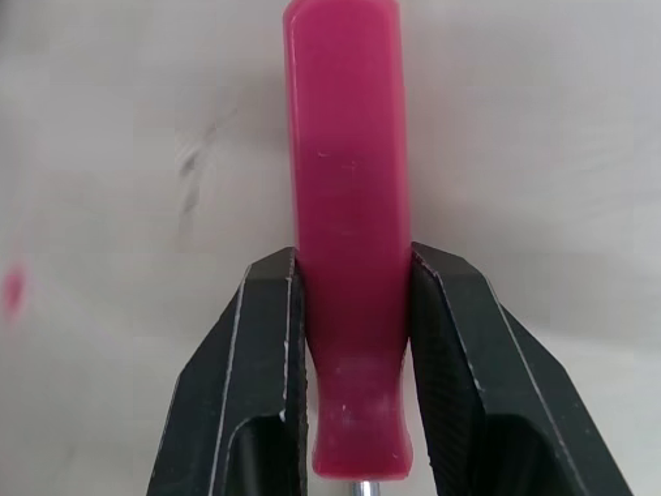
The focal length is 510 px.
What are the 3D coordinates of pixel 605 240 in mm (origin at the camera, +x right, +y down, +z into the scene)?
(51, -1, 97)

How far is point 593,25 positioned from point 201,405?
94mm

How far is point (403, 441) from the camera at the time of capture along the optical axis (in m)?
0.094

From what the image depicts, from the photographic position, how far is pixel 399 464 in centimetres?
9.4

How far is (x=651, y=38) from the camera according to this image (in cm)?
9.4

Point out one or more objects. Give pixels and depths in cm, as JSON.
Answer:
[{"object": "pink-handled steel screwdriver", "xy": [344, 154], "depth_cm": 8.6}]

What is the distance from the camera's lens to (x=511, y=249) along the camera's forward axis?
97 millimetres

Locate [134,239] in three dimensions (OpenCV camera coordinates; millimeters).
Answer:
(-42, -2, 107)

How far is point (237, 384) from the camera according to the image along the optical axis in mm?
62

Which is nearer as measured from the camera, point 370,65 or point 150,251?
point 370,65

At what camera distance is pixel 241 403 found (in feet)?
0.197

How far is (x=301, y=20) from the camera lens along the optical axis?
82 mm

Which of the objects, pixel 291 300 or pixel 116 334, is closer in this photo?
pixel 291 300

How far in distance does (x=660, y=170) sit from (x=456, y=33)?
45 millimetres

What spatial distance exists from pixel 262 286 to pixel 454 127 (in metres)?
0.047

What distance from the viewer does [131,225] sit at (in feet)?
0.352

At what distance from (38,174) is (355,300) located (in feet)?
0.249
